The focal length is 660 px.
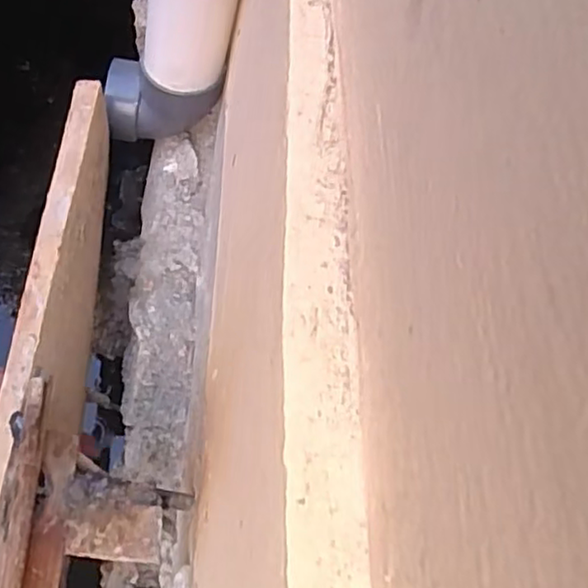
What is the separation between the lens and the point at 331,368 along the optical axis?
17.6 centimetres

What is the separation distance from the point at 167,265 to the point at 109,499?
19.5 cm

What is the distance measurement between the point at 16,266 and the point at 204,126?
15.18 inches

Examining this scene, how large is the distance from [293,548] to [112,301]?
0.41m

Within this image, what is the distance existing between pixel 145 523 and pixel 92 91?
0.891ft

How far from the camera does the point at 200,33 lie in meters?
0.42

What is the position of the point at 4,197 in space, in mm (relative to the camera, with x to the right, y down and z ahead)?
(-378, -124, 796)

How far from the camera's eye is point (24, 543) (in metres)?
0.30

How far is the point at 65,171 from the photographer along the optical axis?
0.40 meters

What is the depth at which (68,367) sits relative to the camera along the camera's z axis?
402mm

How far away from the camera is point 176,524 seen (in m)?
0.40

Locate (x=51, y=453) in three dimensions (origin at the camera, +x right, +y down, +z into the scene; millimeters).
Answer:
(-122, 78, 326)

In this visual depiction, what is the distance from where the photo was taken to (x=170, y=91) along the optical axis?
455 mm

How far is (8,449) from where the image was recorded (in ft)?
1.11

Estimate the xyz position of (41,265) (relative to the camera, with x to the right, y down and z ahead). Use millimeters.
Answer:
(-151, -17, 374)

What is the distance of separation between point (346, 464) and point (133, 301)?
0.34 m

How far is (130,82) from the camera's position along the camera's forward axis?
0.48 metres
